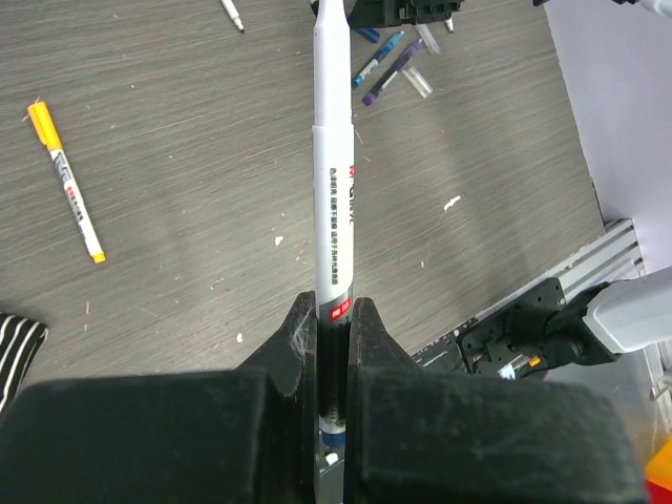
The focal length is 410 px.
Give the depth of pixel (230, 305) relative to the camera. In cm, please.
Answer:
I'd say 41.0 centimetres.
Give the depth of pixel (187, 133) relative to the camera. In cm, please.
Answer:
I'd say 39.4 centimetres.
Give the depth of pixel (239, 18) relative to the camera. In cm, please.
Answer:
I'd say 41.1 centimetres.
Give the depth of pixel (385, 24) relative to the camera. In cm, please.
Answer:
I'd say 39.6 centimetres.
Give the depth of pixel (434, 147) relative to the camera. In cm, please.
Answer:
I'd say 51.7 centimetres.
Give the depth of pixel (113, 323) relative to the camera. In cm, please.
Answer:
I'd say 36.7 centimetres.
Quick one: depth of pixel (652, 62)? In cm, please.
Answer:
57.6 centimetres, roughly.
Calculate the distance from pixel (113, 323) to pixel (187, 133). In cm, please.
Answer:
That's roughly 18.9 centimetres.
